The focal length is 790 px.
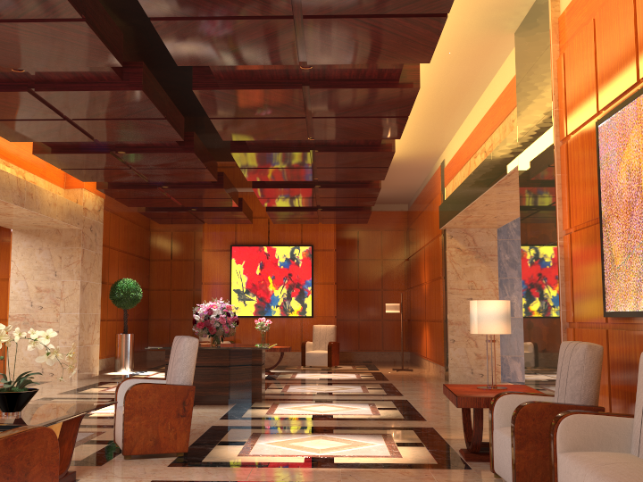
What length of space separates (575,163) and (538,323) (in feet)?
5.73

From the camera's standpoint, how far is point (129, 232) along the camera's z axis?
750 inches

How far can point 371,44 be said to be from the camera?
6265mm

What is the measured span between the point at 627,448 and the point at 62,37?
489 cm

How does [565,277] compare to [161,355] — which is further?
[161,355]

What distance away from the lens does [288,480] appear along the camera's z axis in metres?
5.51

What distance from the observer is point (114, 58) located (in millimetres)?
6562

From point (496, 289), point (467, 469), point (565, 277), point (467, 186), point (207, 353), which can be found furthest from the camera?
point (496, 289)

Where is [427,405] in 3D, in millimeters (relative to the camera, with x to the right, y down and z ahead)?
(1362, 2125, 10289)

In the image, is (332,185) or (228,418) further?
(332,185)

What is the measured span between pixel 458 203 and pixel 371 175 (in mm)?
1450

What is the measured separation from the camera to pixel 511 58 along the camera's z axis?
9.16 metres

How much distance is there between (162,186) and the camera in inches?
522

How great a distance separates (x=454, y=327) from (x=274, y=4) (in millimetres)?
9649

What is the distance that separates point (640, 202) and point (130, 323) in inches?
621

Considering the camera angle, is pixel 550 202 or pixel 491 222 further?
pixel 491 222

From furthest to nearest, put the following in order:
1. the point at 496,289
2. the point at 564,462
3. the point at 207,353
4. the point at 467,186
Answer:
the point at 496,289 → the point at 467,186 → the point at 207,353 → the point at 564,462

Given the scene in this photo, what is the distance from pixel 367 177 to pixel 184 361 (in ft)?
20.6

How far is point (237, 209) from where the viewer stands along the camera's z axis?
16.1m

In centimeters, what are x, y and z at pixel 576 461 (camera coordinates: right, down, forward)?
(135, 117, 424)

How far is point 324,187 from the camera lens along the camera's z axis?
1324cm

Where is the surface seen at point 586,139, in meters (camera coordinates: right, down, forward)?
(2.11, -0.81, 6.37)

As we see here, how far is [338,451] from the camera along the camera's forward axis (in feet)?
22.1
